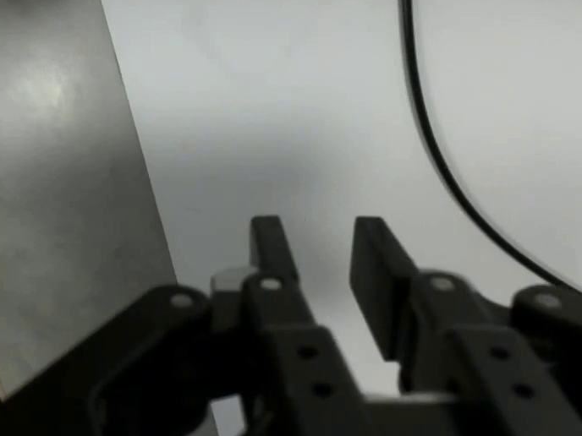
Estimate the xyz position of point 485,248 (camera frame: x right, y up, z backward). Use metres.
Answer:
(0.090, -0.014, -0.307)

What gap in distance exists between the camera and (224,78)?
0.907ft

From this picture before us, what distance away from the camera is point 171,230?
0.329m

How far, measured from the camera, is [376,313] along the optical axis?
15.4 centimetres

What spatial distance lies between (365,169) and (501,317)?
0.538 ft

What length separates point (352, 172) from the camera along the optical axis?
0.965ft

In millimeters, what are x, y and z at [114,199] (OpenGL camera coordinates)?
(-95, 10, -325)

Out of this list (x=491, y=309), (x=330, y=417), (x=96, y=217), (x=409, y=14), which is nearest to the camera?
(x=330, y=417)

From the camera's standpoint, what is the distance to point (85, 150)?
1.017ft

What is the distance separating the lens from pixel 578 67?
255mm

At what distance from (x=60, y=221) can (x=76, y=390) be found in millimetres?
268

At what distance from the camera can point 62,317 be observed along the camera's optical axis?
0.383 metres

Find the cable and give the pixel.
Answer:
[409, 26]

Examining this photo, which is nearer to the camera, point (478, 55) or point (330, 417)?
point (330, 417)

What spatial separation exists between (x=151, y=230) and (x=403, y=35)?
0.164m

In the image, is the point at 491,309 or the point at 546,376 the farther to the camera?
the point at 491,309

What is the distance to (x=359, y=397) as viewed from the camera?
0.091 metres

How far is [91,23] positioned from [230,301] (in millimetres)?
192
